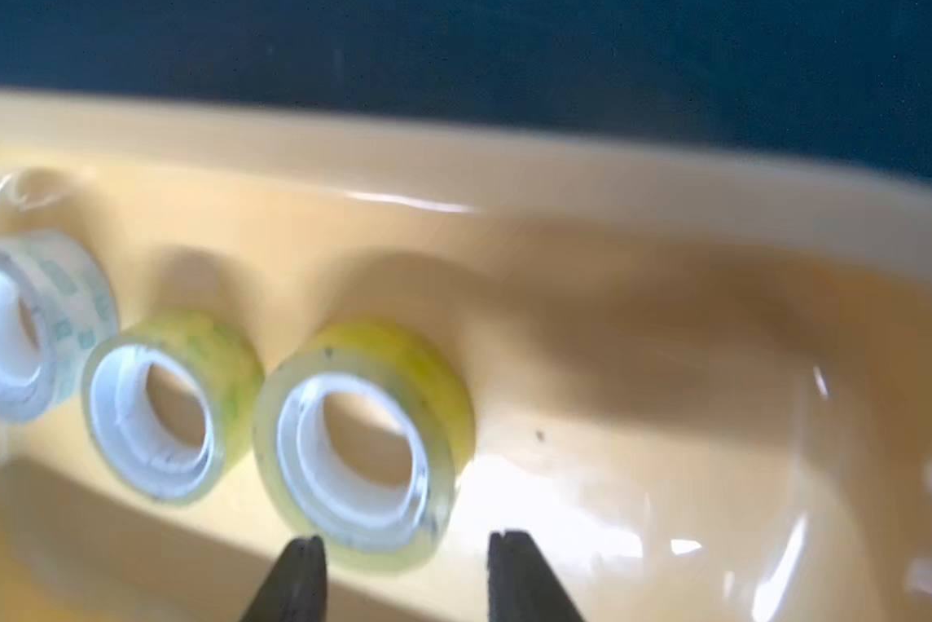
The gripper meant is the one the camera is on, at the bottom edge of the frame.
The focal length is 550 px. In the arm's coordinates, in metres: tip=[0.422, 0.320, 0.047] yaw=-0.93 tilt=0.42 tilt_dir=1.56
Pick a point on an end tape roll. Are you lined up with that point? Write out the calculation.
End tape roll: at (382, 526)
Spot straight below the gripper: (417, 541)
Offset right in the picture ≈ -0.008 m
Offset up in the picture ≈ -0.001 m
Picture right, in the arm's axes = (cos(yaw), sin(yaw)) = (cos(-0.93), sin(-0.93)) = (0.598, -0.802)
Picture up, in the arm's axes = (-sin(yaw), cos(yaw)) = (0.802, 0.598)
Move = offset right · picture right + offset up · picture up = -0.008 · (0.598, -0.802) + (-0.001) · (0.802, 0.598) = (-0.006, 0.006) m
Goal = tip + move = (0.422, 0.320) + (-0.006, 0.006) = (0.416, 0.326) m
Length of the move = √((-0.006)² + 0.006²) = 0.008 m
Lined up (within 0.02 m)? 0.008 < 0.02, so yes
